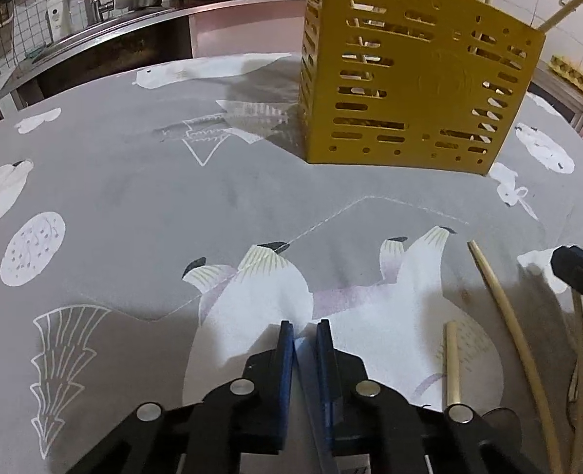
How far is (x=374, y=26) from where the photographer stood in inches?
4.91

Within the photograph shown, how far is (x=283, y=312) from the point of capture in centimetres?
13.0

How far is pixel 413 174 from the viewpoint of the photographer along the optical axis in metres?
0.19

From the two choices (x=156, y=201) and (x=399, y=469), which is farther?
(x=156, y=201)

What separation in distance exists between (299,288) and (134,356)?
3.26 inches

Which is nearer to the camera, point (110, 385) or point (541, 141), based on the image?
point (110, 385)

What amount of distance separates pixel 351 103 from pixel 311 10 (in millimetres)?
68

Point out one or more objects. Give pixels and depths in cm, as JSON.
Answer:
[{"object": "mustard-yellow plastic utensil holder", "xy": [410, 87], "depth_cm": 15.3}, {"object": "grey fabric tablecloth", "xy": [134, 199], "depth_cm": 16.9}]

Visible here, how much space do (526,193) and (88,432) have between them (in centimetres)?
33.0

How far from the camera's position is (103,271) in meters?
0.14

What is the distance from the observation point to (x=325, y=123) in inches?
6.83

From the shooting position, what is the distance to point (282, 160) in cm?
19.4

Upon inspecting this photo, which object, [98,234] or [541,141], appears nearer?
[98,234]

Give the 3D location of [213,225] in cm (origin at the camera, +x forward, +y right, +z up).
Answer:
(15.9, -4.2, 0.6)

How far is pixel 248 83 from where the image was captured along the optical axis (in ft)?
0.87

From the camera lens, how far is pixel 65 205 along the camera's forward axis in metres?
0.17

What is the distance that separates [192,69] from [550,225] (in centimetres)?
37.7

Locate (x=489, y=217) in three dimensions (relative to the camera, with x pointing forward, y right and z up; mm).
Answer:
(174, 135, 16)
